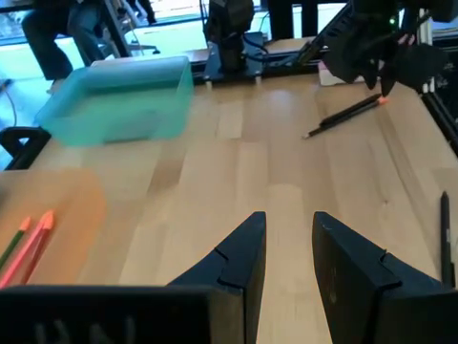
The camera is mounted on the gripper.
How far would my fingertips travel in a straight line to get to the black pen seen at 445,204? In cm, please.
36.8
